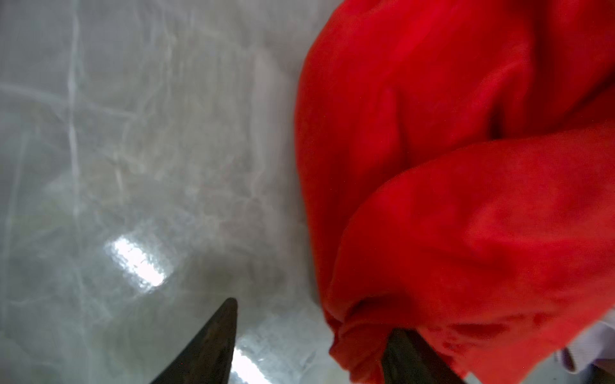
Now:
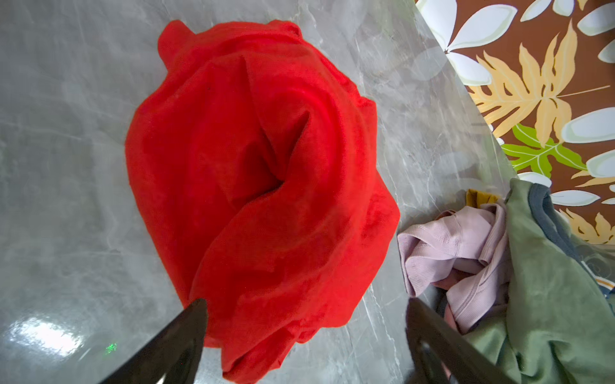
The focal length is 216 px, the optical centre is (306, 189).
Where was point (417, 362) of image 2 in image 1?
on the gripper
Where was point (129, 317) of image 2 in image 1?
[257, 287]
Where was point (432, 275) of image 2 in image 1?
[600, 349]
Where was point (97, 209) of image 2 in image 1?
[248, 144]
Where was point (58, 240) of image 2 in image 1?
[206, 170]
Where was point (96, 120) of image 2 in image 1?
[264, 34]
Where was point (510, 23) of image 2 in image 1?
out of view
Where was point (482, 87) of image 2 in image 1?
out of view
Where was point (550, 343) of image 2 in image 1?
out of view
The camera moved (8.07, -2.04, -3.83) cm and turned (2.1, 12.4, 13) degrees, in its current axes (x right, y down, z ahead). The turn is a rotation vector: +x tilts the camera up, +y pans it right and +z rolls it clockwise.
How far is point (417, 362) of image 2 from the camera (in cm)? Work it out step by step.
In image 1: it moves with the camera, so can't triangulate
Depth ~ 8.4 cm
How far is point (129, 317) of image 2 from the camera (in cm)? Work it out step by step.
In image 1: (257, 287)
Lens distortion: small, but non-square pixels can throw off triangulation
Depth ~ 14.3 cm
